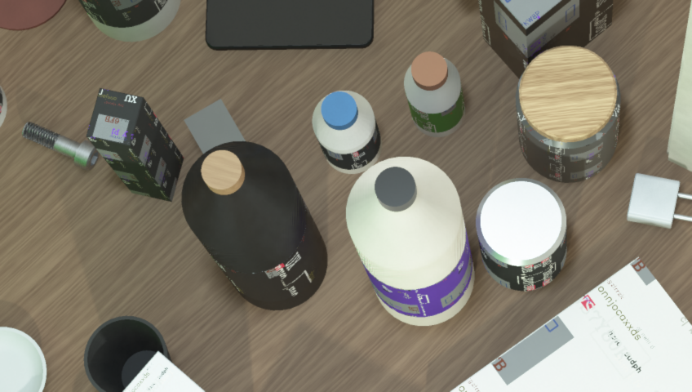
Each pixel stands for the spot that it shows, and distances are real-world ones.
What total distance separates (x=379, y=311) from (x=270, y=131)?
0.191 m

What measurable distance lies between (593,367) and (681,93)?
26.1 centimetres

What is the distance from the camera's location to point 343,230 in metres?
1.862

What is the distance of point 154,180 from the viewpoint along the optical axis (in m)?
1.814

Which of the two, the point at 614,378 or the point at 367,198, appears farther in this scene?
the point at 614,378

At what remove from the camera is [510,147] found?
1865 mm

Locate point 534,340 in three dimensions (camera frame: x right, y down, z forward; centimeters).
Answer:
(15.8, 12.1, 179.0)

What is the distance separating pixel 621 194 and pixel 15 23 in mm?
569

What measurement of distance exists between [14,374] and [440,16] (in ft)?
1.612

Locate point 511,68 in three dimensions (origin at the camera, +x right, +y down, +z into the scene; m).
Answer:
(0.146, -0.113, 1.875)

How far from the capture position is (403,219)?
1568 mm

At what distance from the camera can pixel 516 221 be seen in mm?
1735

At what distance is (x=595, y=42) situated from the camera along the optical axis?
188.0cm

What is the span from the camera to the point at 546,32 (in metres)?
1.759

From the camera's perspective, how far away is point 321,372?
183.3cm

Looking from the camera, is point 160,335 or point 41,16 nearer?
point 160,335

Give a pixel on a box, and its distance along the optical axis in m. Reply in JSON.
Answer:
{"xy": [135, 144], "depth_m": 1.720}

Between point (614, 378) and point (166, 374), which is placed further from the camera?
point (614, 378)
